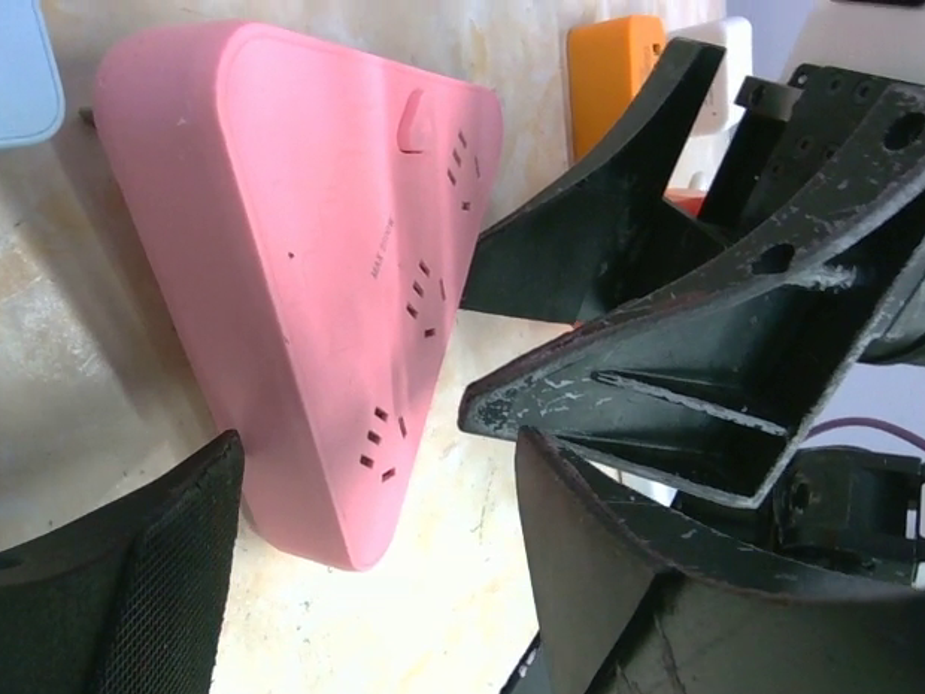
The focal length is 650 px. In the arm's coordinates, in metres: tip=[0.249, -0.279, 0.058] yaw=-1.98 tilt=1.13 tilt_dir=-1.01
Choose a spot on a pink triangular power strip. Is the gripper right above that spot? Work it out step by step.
Pink triangular power strip: pixel (305, 155)
Spot straight below the gripper: (360, 439)
Offset right in the picture ≈ -0.030 m
Offset up in the picture ≈ 0.058 m
Picture right, in the arm's axes = (cos(yaw), sin(yaw)) = (cos(-1.98), sin(-1.98)) = (-0.398, -0.917)
Picture up, in the arm's axes = (-sin(yaw), cos(yaw)) = (0.917, -0.398)
Move = offset right × picture right + offset up × picture up = -0.030 × (-0.398, -0.917) + 0.058 × (0.917, -0.398) = (0.065, 0.004) m
New position = tip + move = (0.249, -0.279) + (0.065, 0.004) = (0.314, -0.275) m
Distance to move = √(0.065² + 0.004²) = 0.065 m
Lined up (within 0.02 m)? 0.065 ≥ 0.02, so no
